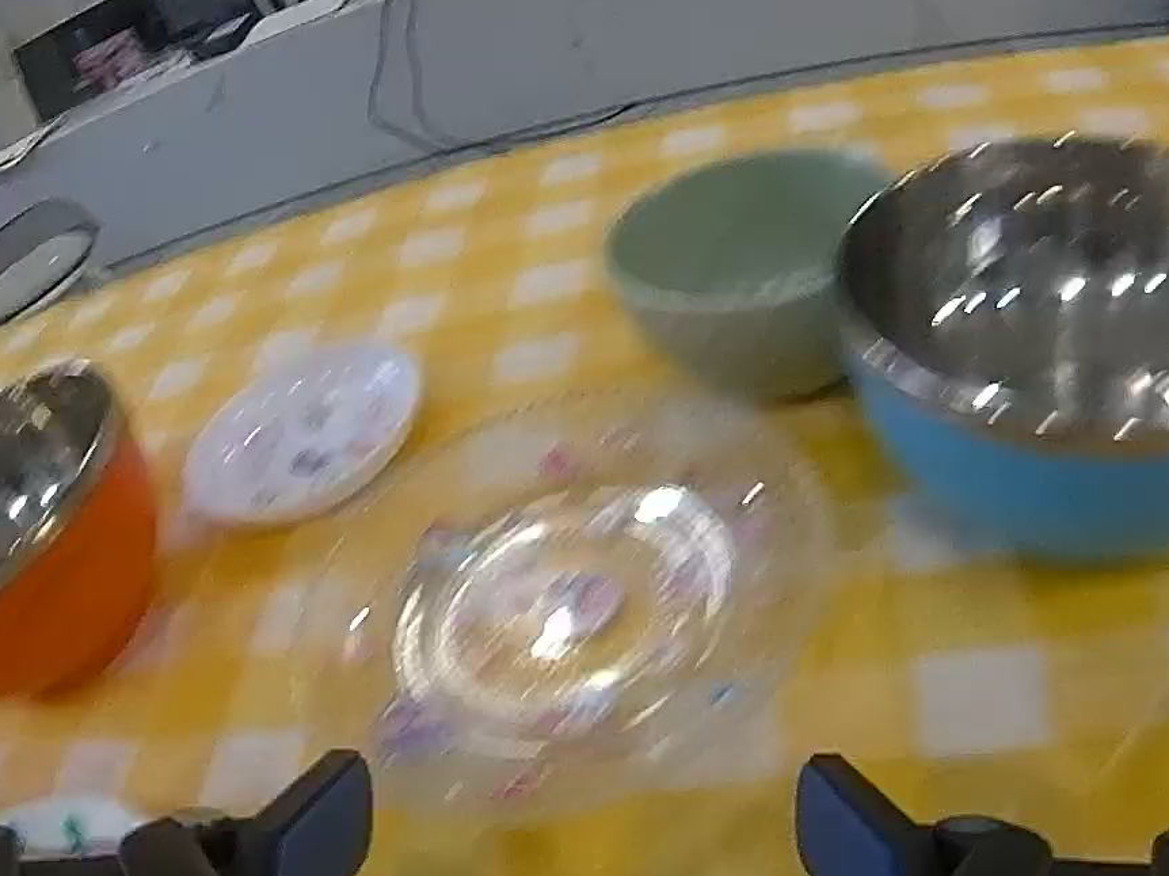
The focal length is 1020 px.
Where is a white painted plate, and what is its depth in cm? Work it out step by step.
Position in the image: (327, 421)
Endpoints: (198, 513), (414, 361)
Span in the image = sqrt((414 - 198)^2 + (513 - 361)^2) = 264 px
Actual span: about 9.9 cm
Depth = focal length * actual span / span in the image = 1020 * 9.9 / 264 = 38.2 cm
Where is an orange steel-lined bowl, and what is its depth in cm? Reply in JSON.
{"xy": [33, 591], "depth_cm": 27.5}
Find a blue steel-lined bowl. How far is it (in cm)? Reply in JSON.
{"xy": [1095, 347], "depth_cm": 23.9}
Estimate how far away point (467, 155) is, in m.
1.65
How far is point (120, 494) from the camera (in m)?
0.30
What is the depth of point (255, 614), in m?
0.32
